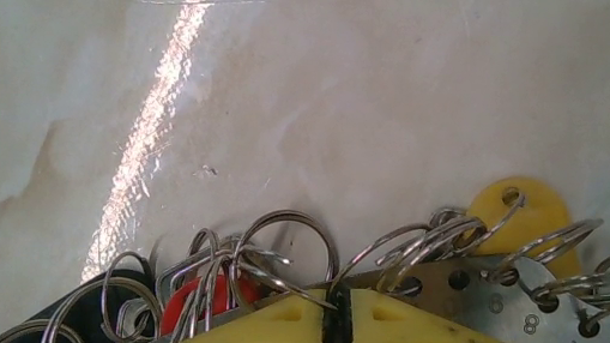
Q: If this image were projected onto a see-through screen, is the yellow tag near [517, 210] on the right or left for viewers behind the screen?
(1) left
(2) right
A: 1
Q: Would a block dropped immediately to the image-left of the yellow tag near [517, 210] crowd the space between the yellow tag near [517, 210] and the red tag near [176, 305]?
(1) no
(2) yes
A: 2
